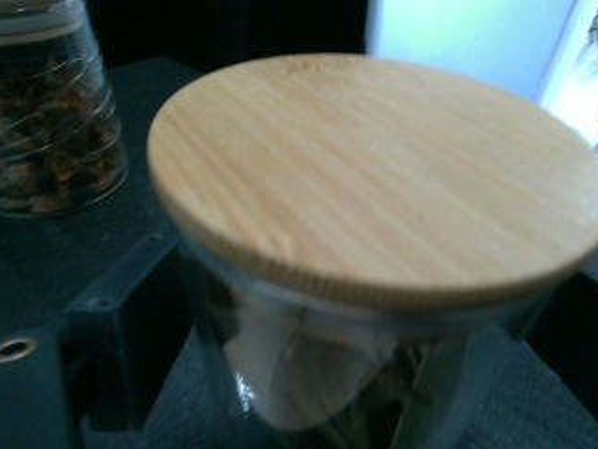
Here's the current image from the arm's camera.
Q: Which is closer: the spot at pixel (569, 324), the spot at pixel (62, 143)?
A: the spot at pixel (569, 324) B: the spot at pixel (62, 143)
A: A
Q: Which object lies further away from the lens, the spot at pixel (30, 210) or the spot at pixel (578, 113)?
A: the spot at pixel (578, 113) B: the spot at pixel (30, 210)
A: A
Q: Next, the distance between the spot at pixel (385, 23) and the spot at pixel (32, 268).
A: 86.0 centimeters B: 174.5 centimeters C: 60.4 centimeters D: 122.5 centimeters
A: B
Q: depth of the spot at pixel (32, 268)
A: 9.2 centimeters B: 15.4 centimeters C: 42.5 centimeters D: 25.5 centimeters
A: B
